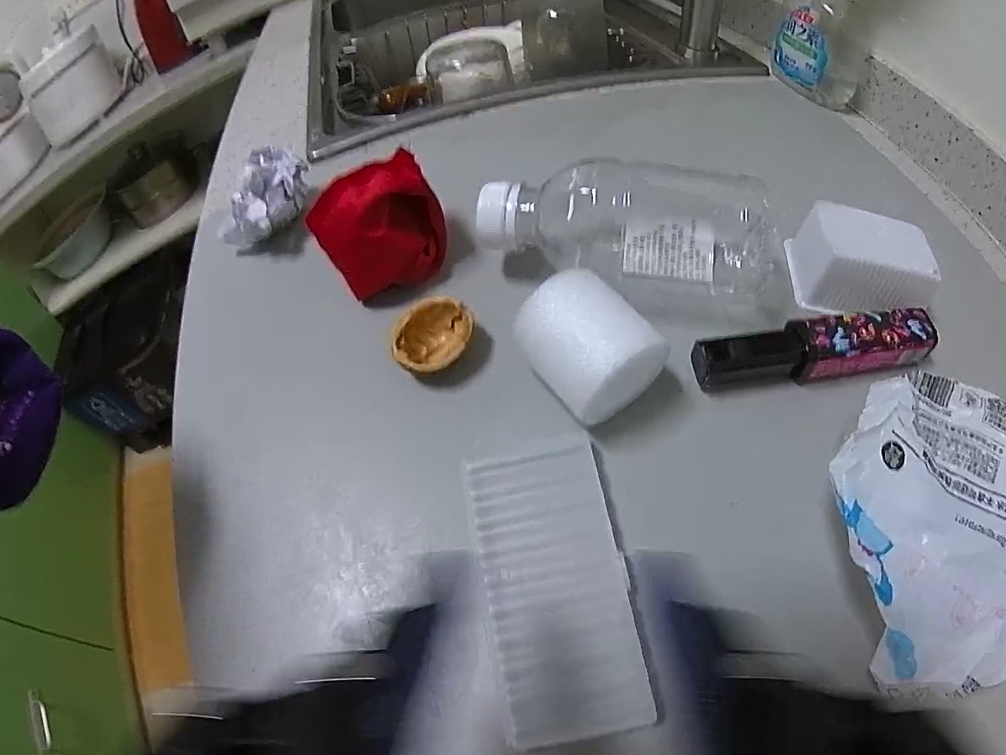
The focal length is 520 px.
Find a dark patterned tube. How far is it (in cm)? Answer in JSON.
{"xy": [816, 348], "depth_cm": 19.2}
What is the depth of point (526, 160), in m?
0.284
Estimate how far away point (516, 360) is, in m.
0.218
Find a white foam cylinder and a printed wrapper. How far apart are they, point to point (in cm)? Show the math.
White foam cylinder: pixel (589, 346), depth: about 17.2 cm
Printed wrapper: pixel (960, 535), depth: about 13.5 cm
Difference in the image plane: about 14.3 cm
Depth difference = 17.2 - 13.5 = 3.7 cm
Straight-line distance = sqrt(difference in the image plane^2 + depth difference^2) = sqrt(14.3^2 + 3.7^2) = 14.8 cm
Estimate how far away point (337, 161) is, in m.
0.300
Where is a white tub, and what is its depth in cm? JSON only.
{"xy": [863, 254], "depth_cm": 19.6}
